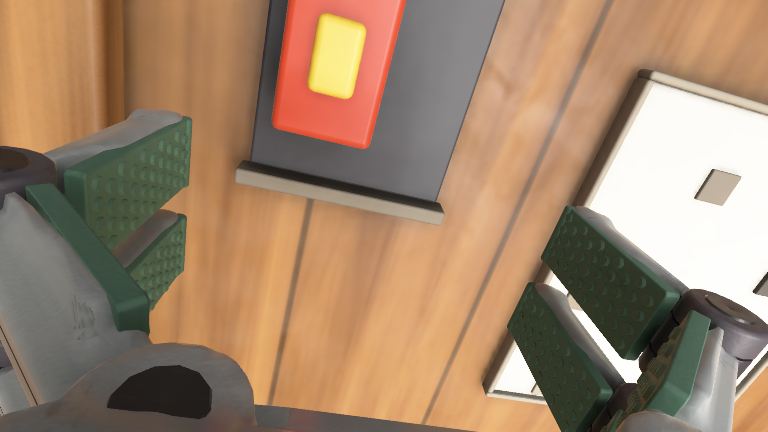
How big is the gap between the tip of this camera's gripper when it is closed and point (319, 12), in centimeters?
10.9

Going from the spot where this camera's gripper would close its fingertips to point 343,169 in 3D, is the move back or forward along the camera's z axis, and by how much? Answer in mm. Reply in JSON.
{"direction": "forward", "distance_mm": 121}

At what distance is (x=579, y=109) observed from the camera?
0.252 m

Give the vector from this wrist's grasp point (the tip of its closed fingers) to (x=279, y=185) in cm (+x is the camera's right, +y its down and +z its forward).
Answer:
(-5.9, -2.5, 11.4)

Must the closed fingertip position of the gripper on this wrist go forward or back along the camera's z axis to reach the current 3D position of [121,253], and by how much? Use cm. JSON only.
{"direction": "back", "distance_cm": 3.1}

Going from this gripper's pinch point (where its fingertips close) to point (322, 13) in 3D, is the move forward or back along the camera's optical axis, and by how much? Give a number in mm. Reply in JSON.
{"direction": "forward", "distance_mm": 47}

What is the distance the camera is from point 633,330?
0.093 m

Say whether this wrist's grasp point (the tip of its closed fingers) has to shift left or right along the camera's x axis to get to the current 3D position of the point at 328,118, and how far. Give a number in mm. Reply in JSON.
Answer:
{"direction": "left", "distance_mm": 23}

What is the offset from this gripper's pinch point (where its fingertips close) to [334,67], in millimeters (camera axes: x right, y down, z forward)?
(-19, -73, 52)

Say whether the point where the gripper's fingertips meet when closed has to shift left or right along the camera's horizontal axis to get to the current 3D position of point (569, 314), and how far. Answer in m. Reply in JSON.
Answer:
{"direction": "right", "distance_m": 0.061}

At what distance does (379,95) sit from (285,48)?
0.047 meters

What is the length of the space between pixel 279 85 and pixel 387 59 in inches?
2.03

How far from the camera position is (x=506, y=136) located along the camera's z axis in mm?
257

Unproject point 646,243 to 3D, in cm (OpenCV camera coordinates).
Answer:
(18.6, 2.0, 28.7)

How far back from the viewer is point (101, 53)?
0.200 m

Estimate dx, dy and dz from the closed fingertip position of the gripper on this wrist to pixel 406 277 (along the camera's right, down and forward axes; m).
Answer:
(0.020, 0.039, 0.171)

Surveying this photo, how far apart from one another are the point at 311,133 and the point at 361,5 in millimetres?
62

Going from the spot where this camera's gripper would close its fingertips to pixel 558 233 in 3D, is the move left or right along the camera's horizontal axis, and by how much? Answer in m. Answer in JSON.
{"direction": "right", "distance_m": 0.059}

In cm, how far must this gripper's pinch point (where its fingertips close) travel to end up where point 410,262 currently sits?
16.9

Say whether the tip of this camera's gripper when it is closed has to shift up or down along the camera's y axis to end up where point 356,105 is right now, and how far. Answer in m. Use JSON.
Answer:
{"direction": "up", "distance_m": 0.060}
